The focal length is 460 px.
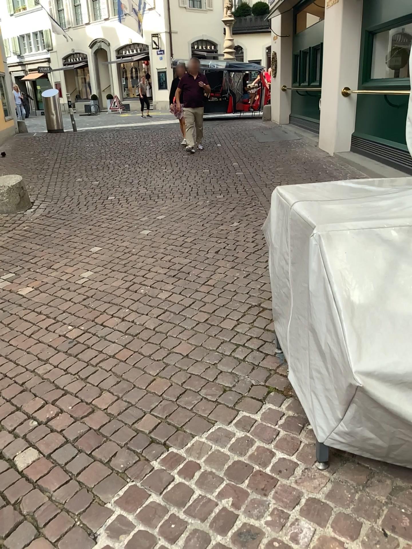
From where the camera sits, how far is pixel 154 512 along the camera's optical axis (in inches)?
63.6

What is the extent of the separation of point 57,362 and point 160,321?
660 millimetres

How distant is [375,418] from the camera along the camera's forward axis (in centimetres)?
144

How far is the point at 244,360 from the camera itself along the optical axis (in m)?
2.41

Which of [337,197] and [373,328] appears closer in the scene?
[373,328]

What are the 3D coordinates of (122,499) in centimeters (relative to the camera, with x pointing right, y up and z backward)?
(-31, -85, -169)

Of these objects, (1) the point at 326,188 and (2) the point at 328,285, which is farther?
(1) the point at 326,188

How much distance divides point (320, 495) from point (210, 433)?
0.52 m

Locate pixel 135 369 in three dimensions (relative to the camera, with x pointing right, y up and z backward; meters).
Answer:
(-0.38, -0.54, -2.46)

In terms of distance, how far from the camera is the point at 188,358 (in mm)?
2498

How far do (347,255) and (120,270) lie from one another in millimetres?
2535

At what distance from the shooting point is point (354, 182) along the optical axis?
5.69 ft

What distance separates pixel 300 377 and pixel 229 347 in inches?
28.7

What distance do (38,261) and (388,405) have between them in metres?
3.55

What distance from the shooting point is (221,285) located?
3.28m

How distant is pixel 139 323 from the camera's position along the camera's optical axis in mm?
2900

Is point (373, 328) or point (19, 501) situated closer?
point (373, 328)

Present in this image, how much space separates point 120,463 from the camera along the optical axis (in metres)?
1.85

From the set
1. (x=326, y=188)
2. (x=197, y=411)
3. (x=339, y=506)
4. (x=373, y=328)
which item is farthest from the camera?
(x=197, y=411)

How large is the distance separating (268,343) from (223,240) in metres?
1.70

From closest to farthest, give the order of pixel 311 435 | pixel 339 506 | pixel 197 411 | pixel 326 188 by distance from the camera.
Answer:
1. pixel 339 506
2. pixel 326 188
3. pixel 311 435
4. pixel 197 411

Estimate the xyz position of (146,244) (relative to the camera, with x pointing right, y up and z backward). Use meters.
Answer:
(-0.54, 0.22, -4.19)

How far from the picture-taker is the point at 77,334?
2.87m
